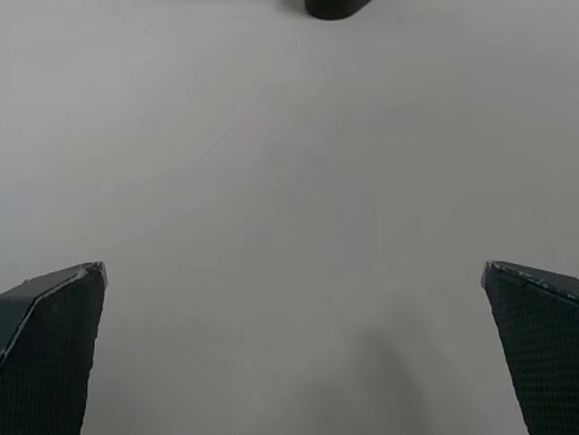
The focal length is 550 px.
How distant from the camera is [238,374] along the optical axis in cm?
11.7

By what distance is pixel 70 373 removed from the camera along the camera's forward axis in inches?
3.10

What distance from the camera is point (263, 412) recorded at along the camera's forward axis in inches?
4.42

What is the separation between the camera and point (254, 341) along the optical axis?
0.12m

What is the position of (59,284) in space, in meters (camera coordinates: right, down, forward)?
(-0.035, 0.010, 0.081)

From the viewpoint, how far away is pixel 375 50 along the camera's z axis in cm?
20.6

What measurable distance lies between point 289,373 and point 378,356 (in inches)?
0.77

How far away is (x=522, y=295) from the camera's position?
9.1 centimetres

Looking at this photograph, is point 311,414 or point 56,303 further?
point 311,414

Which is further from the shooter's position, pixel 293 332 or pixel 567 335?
pixel 293 332

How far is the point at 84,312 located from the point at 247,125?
0.10 meters

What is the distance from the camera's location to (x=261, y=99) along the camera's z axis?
18.9 cm

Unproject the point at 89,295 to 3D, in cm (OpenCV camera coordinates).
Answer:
(-3.4, 1.3, 9.1)

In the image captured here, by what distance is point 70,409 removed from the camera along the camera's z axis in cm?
7.7

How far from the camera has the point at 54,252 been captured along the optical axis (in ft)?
0.47

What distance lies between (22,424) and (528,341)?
75mm

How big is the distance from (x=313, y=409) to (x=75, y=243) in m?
0.08

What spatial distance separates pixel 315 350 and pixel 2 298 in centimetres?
6.9

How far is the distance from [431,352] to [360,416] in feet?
0.07

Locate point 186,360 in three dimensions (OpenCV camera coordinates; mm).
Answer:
(-22, 31, 117)

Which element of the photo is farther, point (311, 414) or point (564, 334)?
point (311, 414)
